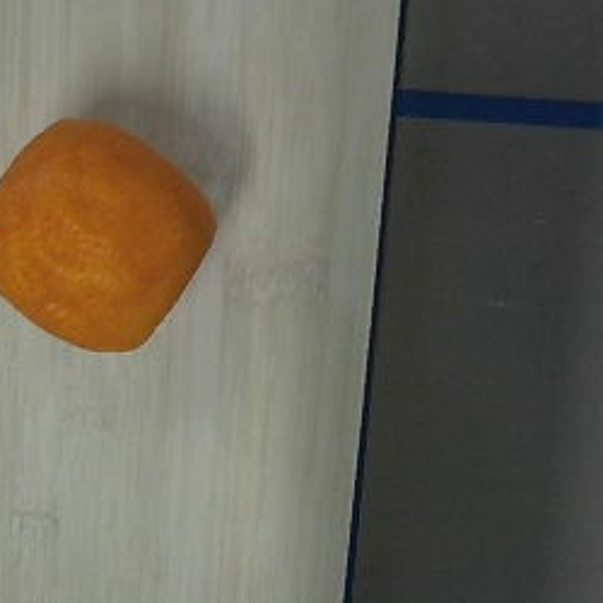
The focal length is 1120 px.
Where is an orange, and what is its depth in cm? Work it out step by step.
Location: (92, 232)
Edges: (4, 173), (180, 296)
Span in pixels = sqrt((180 - 4)^2 + (296 - 173)^2) = 215 px
True span ≈ 6.3 cm
Depth = focal length * true span / span in pixels = 1120 * 6.3 / 215 = 32.8 cm
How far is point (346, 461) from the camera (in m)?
0.403
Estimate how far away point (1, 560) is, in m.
0.418
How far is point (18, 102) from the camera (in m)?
0.361
